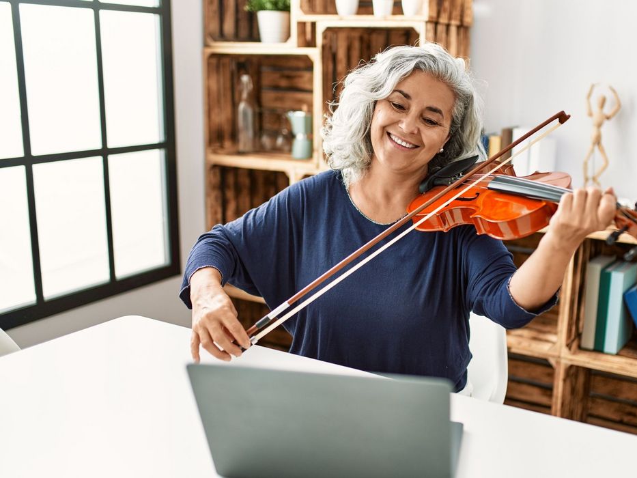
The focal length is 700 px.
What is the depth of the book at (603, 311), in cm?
241.8
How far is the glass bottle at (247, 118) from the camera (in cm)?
298.0
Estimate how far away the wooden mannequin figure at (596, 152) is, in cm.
242.6
